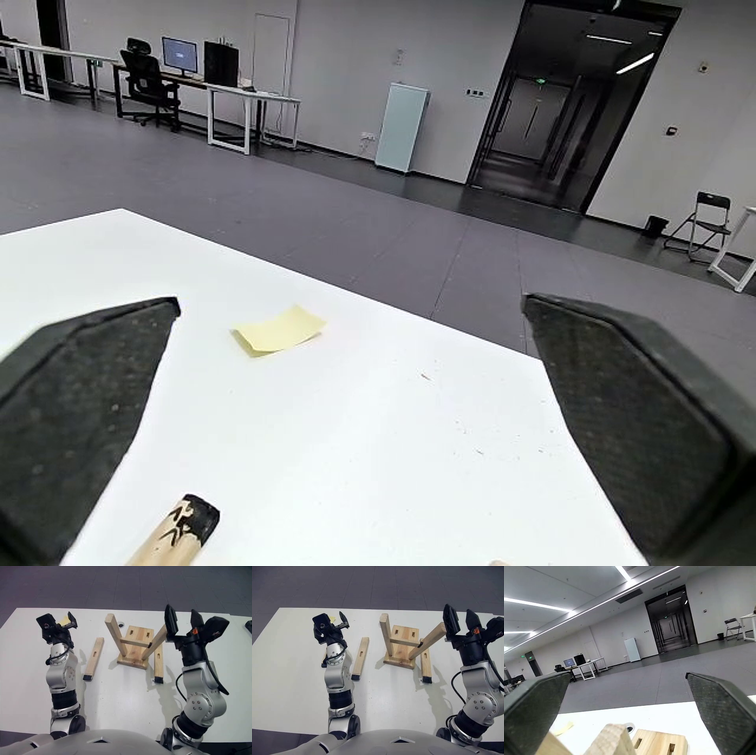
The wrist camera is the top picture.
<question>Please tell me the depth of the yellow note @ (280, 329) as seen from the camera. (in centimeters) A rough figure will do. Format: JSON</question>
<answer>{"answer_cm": 39}</answer>
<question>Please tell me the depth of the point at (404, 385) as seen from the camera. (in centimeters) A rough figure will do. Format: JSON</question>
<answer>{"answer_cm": 35}</answer>
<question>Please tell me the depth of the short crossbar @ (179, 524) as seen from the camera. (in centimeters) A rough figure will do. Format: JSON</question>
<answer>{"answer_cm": 20}</answer>
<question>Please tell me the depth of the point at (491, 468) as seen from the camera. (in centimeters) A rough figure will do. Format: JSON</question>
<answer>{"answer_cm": 28}</answer>
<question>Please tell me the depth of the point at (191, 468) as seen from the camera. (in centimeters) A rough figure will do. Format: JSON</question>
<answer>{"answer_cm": 23}</answer>
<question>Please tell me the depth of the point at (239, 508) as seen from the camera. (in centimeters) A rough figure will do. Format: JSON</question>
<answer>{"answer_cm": 22}</answer>
